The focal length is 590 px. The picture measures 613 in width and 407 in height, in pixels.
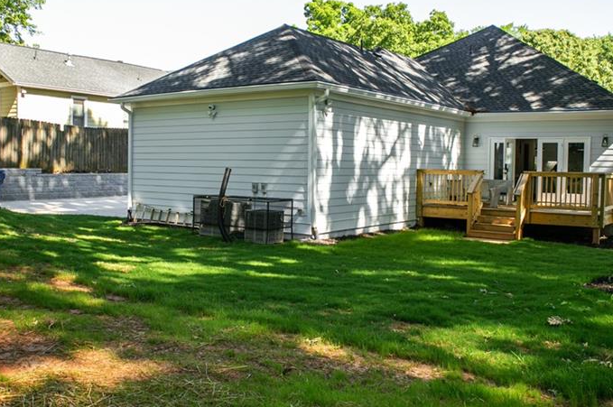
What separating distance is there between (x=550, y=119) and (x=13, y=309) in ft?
48.4

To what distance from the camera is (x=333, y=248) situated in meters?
11.2

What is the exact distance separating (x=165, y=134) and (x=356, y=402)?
12.1 meters

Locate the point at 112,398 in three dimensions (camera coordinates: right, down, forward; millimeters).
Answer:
(-1041, 1044, 3136)

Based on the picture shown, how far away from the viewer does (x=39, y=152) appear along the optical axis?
22.3 m

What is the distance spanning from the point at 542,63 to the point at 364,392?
17103mm

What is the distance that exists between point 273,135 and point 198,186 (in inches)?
99.0

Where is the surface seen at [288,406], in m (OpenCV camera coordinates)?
(-0.10, 1.11, 3.21)

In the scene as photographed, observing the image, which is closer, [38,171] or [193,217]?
[193,217]

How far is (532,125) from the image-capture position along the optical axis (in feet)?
53.6

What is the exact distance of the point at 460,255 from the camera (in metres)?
10.7

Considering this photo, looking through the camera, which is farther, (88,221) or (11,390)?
(88,221)

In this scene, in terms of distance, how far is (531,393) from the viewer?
3.68 m

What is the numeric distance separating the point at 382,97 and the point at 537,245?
466 cm

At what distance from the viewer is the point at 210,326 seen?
15.5ft

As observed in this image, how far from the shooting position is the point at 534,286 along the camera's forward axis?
24.3 ft

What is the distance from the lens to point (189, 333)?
4.48m

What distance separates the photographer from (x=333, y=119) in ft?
40.6

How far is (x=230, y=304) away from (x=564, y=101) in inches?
525

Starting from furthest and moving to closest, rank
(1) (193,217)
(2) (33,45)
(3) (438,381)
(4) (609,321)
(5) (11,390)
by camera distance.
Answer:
1. (2) (33,45)
2. (1) (193,217)
3. (4) (609,321)
4. (3) (438,381)
5. (5) (11,390)

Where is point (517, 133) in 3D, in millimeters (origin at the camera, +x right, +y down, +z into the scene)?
(5931, -1984, 16543)

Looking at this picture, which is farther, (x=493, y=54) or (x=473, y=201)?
(x=493, y=54)

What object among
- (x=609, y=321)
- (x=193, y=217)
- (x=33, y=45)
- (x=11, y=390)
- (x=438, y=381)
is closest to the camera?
(x=11, y=390)
